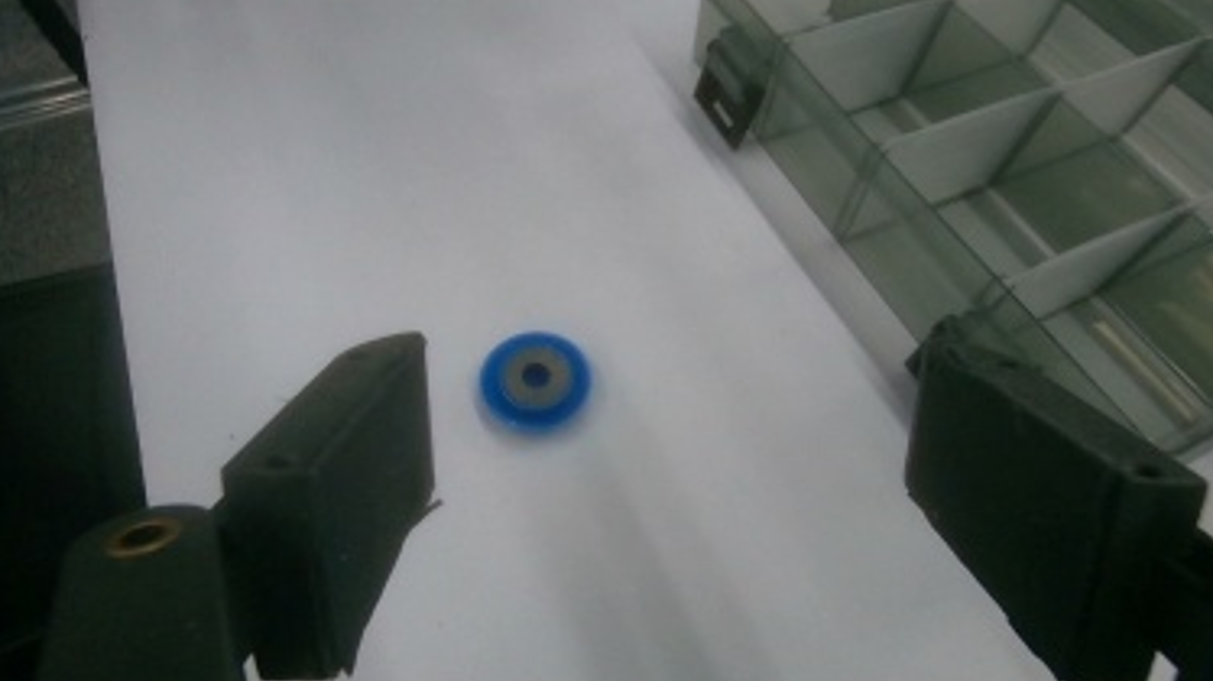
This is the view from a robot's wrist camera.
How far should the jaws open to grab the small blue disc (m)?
0.028m

